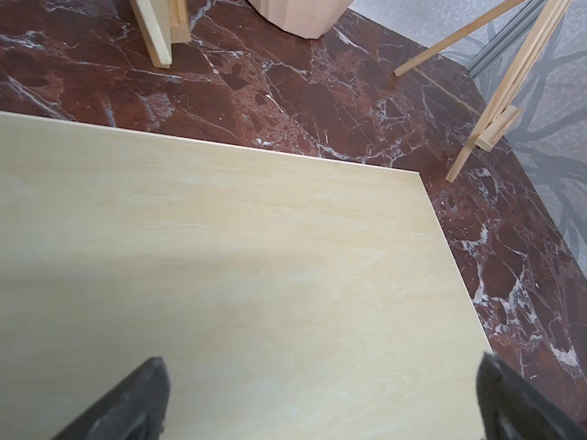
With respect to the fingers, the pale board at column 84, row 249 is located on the left.
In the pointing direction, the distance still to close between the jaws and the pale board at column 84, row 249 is 98mm.
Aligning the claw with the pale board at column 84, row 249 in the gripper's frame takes 148mm to the left and 27mm down.
